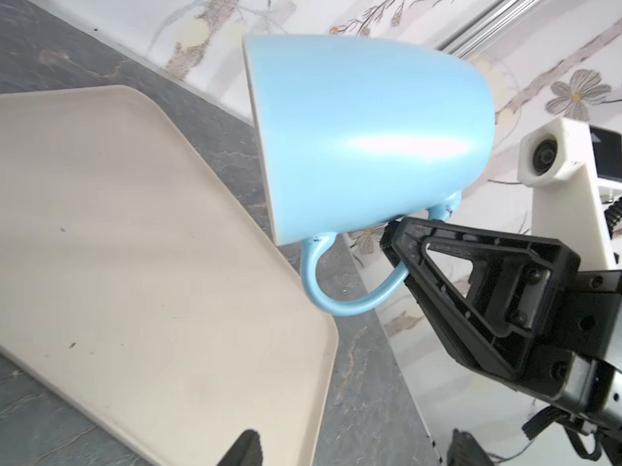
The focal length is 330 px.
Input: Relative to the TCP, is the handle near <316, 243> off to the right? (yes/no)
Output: No
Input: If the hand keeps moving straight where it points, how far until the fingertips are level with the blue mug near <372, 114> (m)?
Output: 0.068 m
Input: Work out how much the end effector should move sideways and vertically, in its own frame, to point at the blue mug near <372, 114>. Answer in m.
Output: 0.006 m to the right / 0.077 m up
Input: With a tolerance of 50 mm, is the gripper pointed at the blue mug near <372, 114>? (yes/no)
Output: No
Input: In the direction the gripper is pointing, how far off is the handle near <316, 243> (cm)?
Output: 6.2 cm
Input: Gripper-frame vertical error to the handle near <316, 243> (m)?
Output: 0.030 m up
